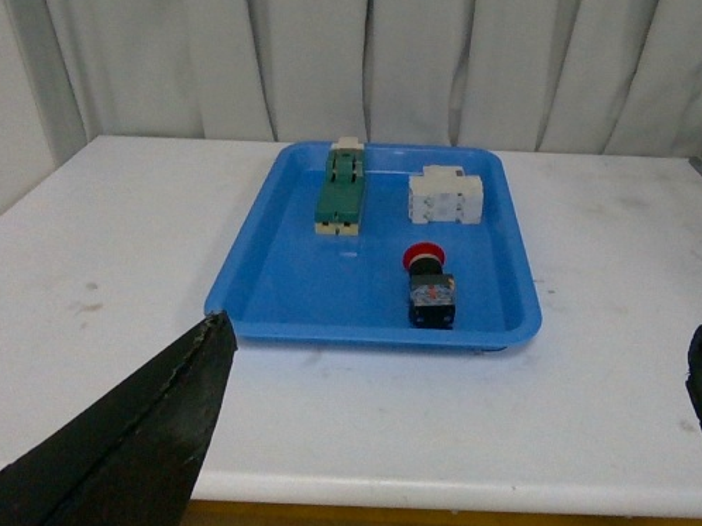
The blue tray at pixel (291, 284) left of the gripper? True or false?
true
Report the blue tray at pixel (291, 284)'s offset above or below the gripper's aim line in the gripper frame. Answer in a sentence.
It's 25.0 centimetres down.
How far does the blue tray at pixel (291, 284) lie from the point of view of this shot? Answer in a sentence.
That's 50.9 centimetres.
